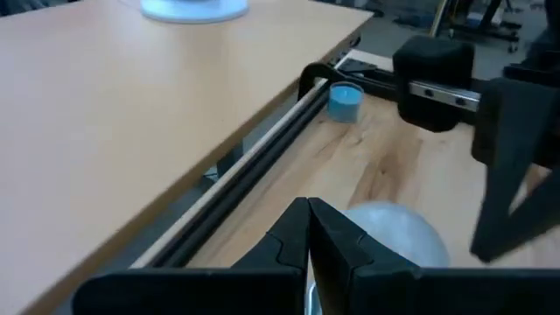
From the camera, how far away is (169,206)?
314 mm

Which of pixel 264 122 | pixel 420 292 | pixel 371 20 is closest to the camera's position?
pixel 420 292

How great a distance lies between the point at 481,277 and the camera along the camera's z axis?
3.4cm

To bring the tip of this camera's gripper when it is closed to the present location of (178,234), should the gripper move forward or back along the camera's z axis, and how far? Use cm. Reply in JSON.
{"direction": "forward", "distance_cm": 15.2}

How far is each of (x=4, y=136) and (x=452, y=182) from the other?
1.888ft

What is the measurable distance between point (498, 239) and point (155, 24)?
795mm

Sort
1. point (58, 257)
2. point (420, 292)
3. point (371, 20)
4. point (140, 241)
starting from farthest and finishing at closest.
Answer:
point (371, 20) → point (140, 241) → point (58, 257) → point (420, 292)

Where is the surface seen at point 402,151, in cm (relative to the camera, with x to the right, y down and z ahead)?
(16.7, -1.2, 39.4)

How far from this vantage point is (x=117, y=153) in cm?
35.1

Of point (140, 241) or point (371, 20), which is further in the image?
point (371, 20)

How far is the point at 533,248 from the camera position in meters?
0.29

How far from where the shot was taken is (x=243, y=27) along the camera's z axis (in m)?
0.71

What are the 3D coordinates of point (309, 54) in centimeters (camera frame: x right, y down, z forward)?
(5.8, -22.5, 60.5)

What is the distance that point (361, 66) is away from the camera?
54.4cm

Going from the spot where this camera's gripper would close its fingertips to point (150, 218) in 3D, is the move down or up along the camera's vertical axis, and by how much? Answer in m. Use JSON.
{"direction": "down", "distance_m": 0.043}

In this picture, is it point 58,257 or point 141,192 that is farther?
point 141,192

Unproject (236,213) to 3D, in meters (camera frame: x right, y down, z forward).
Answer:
(-0.049, 0.057, 0.303)

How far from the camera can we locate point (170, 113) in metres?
0.42

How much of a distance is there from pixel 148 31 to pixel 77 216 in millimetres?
532

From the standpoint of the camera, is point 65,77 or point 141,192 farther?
point 65,77

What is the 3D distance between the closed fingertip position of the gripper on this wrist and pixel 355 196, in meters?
0.23

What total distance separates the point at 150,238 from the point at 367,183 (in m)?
0.25

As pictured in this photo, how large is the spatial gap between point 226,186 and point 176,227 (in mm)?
66

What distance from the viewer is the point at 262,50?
611mm

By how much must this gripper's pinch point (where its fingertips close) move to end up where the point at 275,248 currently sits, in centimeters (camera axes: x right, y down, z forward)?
(-1.2, 0.1, -4.5)

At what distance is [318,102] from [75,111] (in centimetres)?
36.3

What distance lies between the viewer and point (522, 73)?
14.4 cm
